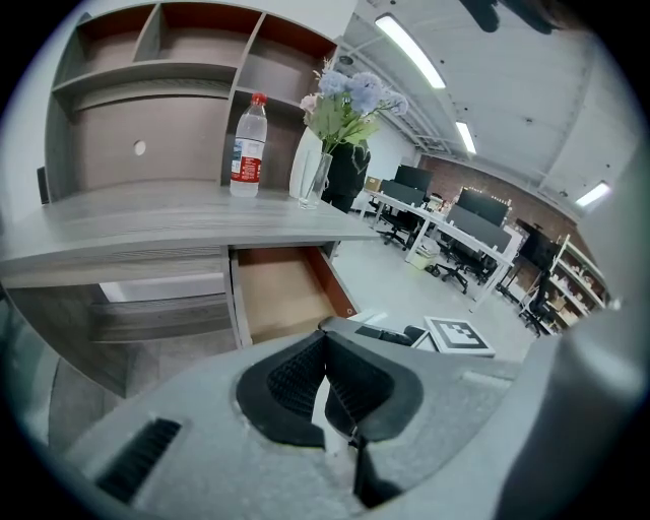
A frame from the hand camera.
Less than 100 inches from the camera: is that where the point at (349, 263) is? Yes
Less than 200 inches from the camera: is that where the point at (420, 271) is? Yes
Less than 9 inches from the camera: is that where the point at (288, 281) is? No
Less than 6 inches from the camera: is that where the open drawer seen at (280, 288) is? No
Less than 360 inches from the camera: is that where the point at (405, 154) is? Yes
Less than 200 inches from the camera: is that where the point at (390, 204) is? Yes
